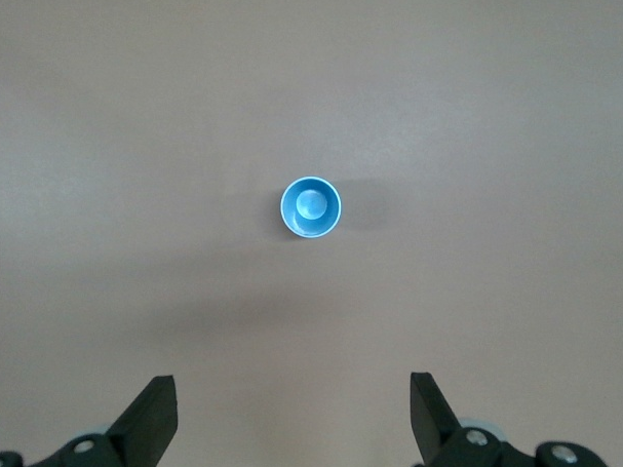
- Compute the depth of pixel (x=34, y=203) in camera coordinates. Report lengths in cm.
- Around 62.9 centimetres
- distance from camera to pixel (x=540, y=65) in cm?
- Around 57.8 centimetres
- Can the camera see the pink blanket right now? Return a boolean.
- False
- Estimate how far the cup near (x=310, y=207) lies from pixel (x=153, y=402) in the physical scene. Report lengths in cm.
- Around 46.8 centimetres
